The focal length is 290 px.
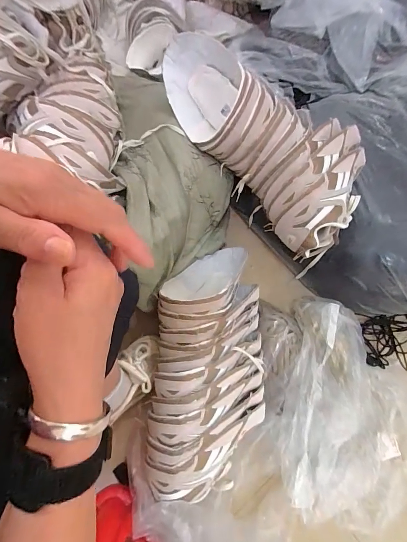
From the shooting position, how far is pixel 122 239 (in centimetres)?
19.7

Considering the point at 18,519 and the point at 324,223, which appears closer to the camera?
the point at 18,519

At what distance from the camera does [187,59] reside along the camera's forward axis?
578mm

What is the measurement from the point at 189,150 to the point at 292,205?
22.5 centimetres

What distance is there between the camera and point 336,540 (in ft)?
1.936

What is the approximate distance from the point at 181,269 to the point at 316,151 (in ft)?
1.117

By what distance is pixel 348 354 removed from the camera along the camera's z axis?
1.948 feet

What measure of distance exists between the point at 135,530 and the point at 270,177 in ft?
2.201

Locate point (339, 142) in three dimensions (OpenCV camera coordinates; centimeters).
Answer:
(24.8, -23.5, 53.7)

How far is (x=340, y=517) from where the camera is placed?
0.554m

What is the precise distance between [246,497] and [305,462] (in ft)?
0.506

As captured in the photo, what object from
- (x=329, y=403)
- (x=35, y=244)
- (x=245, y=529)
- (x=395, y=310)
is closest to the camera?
(x=35, y=244)

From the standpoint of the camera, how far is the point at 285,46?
0.837 m

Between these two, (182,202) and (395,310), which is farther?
(395,310)

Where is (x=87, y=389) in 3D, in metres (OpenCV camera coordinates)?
(-0.072, 0.073, 0.181)

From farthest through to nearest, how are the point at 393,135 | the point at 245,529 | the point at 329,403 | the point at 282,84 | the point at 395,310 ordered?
the point at 282,84 > the point at 393,135 > the point at 395,310 > the point at 329,403 > the point at 245,529

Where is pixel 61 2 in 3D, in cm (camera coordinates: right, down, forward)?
(-21.9, -41.4, 45.2)

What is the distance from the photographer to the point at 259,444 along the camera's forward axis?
0.578 metres

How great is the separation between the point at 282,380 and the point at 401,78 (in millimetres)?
813

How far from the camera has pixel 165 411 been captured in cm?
51.0

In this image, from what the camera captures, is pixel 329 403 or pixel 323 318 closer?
pixel 329 403

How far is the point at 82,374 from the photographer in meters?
0.179

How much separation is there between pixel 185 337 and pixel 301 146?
411 mm
